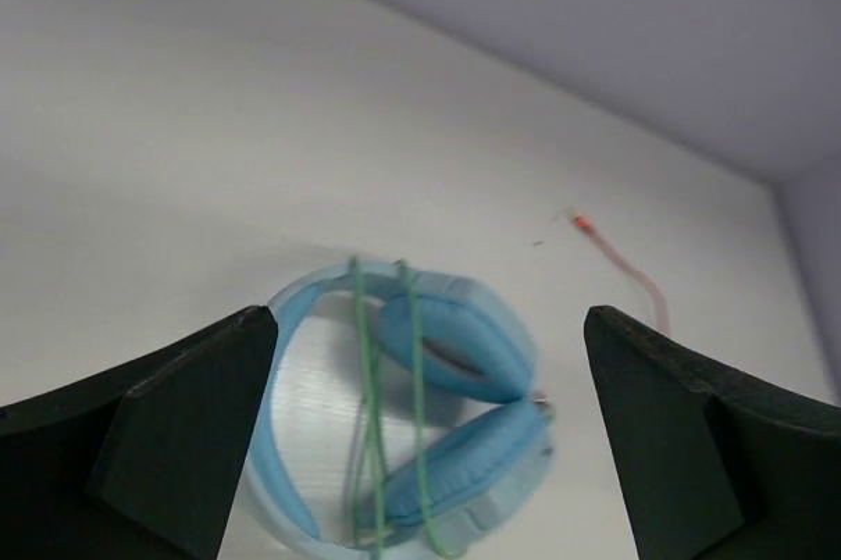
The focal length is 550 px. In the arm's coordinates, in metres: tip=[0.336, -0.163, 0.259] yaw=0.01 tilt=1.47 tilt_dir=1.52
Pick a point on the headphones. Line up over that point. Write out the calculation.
Headphones: pixel (490, 464)
Where the gripper would land: (227, 468)
Offset right in the picture ≈ 0.125 m
Offset up in the picture ≈ 0.000 m
Picture right, in the arm's axes = (cos(yaw), sin(yaw)) = (cos(0.01), sin(0.01)) = (1.000, 0.010)
Picture up, in the arm's axes = (-sin(yaw), cos(yaw)) = (-0.010, 1.000)
Move = offset right * picture right + offset up * picture up = 0.125 * (1.000, 0.010) + 0.000 * (-0.010, 1.000) = (0.125, 0.001) m
Goal = tip + move = (0.336, -0.163) + (0.125, 0.001) = (0.461, -0.162) m
Distance to move = sqrt(0.125^2 + 0.001^2) = 0.125 m
Lined up to begin with (within 0.02 m)? 0.125 >= 0.02, so no
